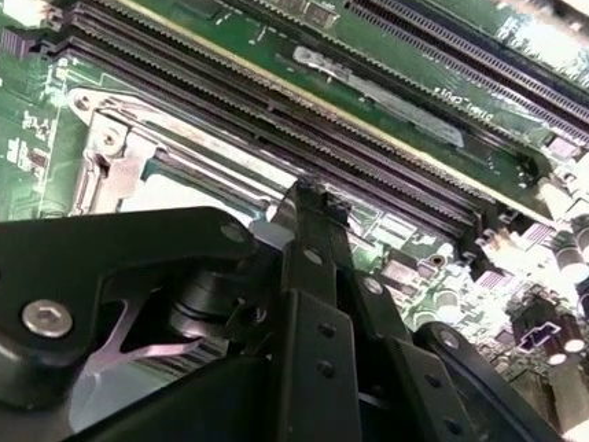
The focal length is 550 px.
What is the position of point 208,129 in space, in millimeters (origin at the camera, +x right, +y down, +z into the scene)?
(-26, -27, 166)

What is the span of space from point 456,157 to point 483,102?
2.8 centimetres

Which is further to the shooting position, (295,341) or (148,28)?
(148,28)

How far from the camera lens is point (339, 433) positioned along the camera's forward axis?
69 mm

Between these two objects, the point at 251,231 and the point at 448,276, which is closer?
the point at 251,231

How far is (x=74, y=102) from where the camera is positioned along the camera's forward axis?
168mm

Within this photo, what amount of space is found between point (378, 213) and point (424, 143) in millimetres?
49

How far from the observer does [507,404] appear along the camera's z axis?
0.339 ft

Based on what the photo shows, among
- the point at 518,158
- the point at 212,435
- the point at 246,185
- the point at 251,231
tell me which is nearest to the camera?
the point at 212,435

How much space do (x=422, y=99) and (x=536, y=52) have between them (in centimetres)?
2.9

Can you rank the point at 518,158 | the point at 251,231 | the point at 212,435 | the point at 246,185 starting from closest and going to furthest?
the point at 212,435 < the point at 251,231 < the point at 518,158 < the point at 246,185

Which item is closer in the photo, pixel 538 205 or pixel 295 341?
pixel 295 341

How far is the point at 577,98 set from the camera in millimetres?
139

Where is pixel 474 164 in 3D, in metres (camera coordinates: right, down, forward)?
(0.044, -0.014, 0.135)

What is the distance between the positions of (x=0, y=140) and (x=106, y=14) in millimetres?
67

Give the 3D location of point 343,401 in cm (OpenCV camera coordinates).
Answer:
(0.7, 2.5, 7.6)

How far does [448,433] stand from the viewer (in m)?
0.079

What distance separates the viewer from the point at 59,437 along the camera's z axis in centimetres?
6.6

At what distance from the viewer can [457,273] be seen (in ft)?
0.615

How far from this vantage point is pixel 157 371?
0.788 feet

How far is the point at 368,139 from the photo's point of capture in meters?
0.163

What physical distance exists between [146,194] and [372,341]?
10.3 centimetres

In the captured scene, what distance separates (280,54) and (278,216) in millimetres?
44
